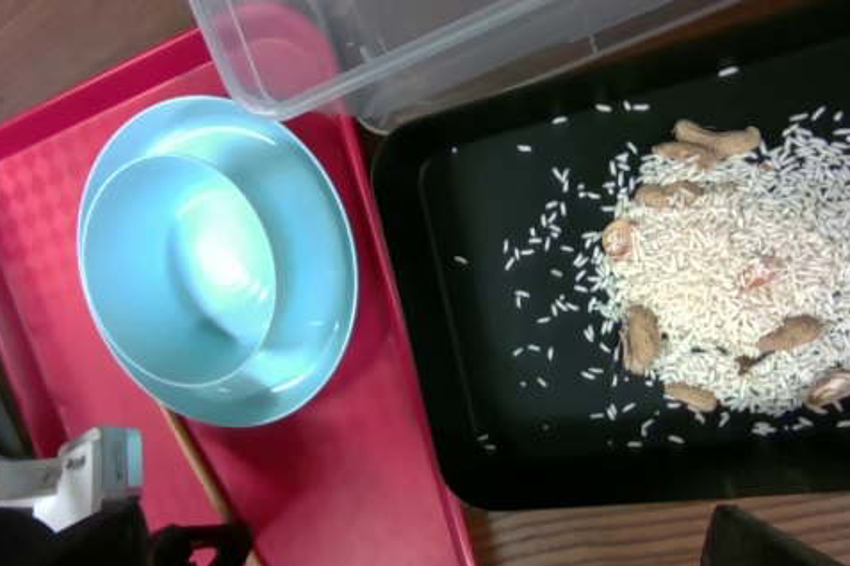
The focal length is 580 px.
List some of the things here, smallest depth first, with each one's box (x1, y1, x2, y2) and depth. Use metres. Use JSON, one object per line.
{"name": "clear plastic container", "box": [191, 0, 740, 130], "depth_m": 0.187}
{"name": "peanut", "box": [674, 119, 761, 160], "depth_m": 0.247}
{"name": "peanut", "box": [652, 142, 718, 169], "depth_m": 0.251}
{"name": "peanut", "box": [757, 315, 823, 352], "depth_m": 0.252}
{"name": "peanut", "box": [634, 182, 704, 208], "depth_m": 0.260}
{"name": "peanut", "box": [602, 221, 634, 262], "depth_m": 0.269}
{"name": "peanut", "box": [622, 304, 661, 374], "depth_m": 0.272}
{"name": "peanut", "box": [665, 383, 718, 413], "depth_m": 0.274}
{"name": "light blue bowl", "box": [80, 96, 358, 427], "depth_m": 0.291}
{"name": "light blue bowl", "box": [78, 155, 276, 388], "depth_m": 0.345}

